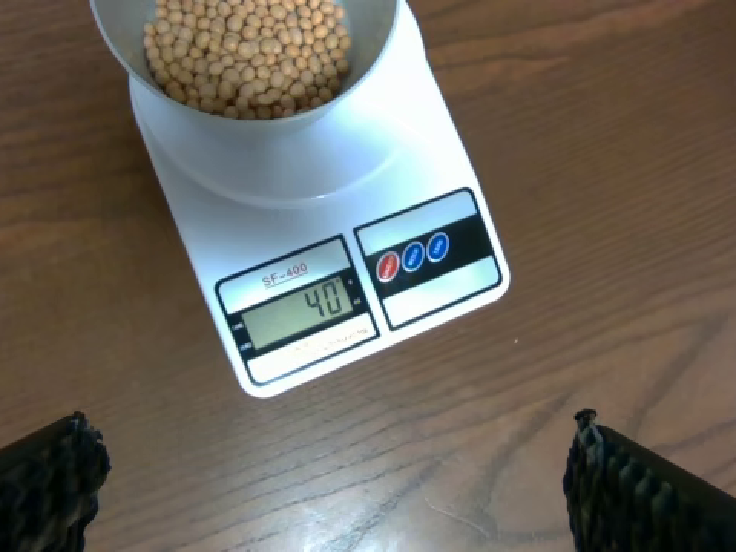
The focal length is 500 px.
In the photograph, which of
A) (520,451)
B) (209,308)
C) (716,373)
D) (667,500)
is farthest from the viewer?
(716,373)

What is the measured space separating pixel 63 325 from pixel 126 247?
0.161 ft

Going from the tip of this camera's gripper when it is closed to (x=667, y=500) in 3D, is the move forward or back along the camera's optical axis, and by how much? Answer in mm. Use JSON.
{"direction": "back", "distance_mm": 21}

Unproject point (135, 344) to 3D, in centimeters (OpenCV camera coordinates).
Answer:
(-11.8, 3.4, 24.4)

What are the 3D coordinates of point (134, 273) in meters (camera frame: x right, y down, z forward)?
(-0.120, -0.001, 0.248)

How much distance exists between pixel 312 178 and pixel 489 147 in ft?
0.39

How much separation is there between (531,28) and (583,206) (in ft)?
0.37

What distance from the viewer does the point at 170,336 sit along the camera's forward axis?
24.8 cm

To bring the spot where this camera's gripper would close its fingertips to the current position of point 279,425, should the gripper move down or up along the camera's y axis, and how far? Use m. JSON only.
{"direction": "down", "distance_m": 0.043}

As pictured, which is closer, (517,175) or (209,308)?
(209,308)

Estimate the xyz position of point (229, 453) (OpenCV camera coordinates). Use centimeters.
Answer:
(-7.1, 9.0, 24.8)

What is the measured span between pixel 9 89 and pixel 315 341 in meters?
0.20

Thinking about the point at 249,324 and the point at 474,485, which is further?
the point at 474,485

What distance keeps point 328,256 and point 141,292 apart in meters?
0.10

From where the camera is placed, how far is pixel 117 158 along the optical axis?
0.25 metres

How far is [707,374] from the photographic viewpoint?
1.006 feet

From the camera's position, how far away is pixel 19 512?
7.2 centimetres

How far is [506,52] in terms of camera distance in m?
0.30

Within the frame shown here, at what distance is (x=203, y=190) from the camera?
9.22 inches

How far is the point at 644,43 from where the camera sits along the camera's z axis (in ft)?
1.06

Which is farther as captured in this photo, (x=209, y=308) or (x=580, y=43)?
(x=580, y=43)

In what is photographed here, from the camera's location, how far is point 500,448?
276 mm

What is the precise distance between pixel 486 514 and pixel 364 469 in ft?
0.24

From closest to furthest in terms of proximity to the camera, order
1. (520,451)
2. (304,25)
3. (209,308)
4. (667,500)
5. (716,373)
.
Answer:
(667,500)
(304,25)
(209,308)
(520,451)
(716,373)

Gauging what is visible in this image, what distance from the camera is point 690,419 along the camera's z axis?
0.30 meters

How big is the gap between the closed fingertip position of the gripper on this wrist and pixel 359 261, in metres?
0.16

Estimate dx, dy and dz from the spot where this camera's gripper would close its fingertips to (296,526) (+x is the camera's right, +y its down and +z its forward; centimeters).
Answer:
(-3.0, 9.4, 15.5)
